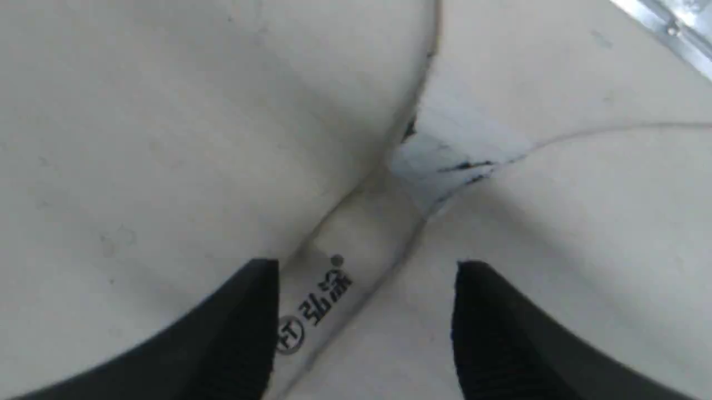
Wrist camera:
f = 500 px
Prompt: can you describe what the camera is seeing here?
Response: two dark, blurry gripper fingers reach in from the bottom over a pale, slightly grubby surface. a lighter strip with dark printed characters runs between them, with a whitish patch and some dark marks further up. part of a shiny clear or metallic object shows in the top right corner.

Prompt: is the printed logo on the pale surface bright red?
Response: no, it's dark, almost black

Prompt: what's the real distance the point at pixel x=334, y=245 to point x=4, y=33
Give it in centimeters. Reply in plain English.
Response: It's about 11.6 cm.

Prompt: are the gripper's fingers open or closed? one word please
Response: open

Prompt: Guess how far point x=548, y=177 is from the lens. Give it in centimeters. Reply in plain English.
Response: 13.7 cm.

